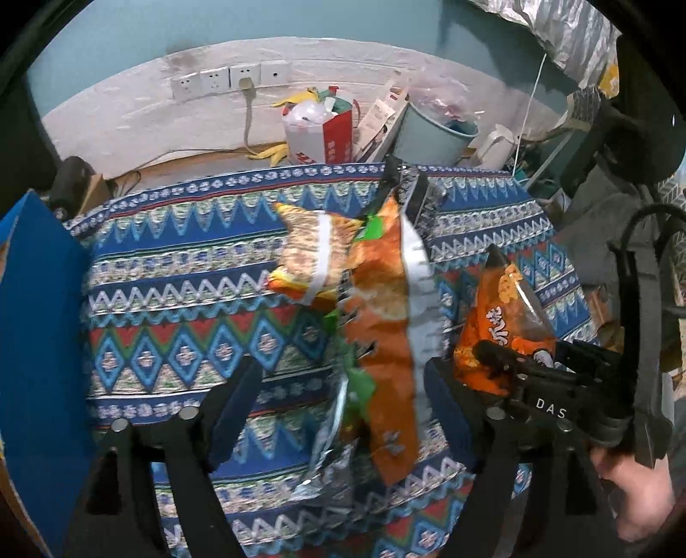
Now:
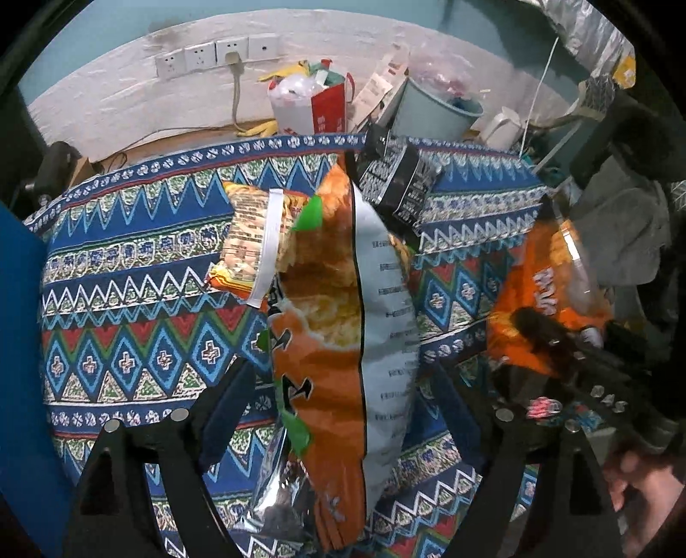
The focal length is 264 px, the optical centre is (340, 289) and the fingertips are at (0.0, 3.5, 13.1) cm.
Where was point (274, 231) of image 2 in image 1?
[325, 243]
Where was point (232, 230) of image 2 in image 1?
[290, 242]
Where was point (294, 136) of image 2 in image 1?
[324, 165]
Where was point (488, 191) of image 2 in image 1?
[485, 208]
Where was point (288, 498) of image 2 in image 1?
[342, 462]
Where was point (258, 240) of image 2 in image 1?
[313, 250]
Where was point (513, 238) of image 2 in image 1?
[508, 247]
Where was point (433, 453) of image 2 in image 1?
[439, 433]
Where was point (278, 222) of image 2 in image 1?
[327, 236]
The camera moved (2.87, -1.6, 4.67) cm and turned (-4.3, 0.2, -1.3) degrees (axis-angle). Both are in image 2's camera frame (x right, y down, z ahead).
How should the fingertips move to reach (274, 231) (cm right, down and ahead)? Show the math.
In image 1: (325, 243)
Lens distortion: small
Without the rotation = (325, 243) rotated by (4.3, -0.2, 1.3) degrees = (325, 222)
Disparity in x = 325 - 274 = 51 px
Pixels from centre = 325 - 340 = -15 px
Depth = (focal length * move right - pixels from centre * move ahead) / disparity = (264 * 2.87 - (-15) * 4.67) / 51 = (757.68 - (-70.05)) / 51 = 827.73 / 51 = 16.2 cm
Right of the camera ≈ -4.2 cm
Down from the camera ≈ -3.7 cm
From the fingertips = (right, down, depth) - fingertips = (-4.2, -3.7, 16.2) - (0.0, 3.5, 13.1) = (-4.2, -7.2, 3.1) cm
Between the fingers? no
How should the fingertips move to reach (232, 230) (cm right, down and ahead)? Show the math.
In image 1: (290, 242)
Lens distortion: too large to triangulate
Depth ≈ 14.7 cm
Right of the camera ≈ -6.6 cm
Down from the camera ≈ -3.6 cm
From the fingertips = (right, down, depth) - fingertips = (-6.6, -3.6, 14.7) - (0.0, 3.5, 13.1) = (-6.6, -7.1, 1.6) cm
Between the fingers? no
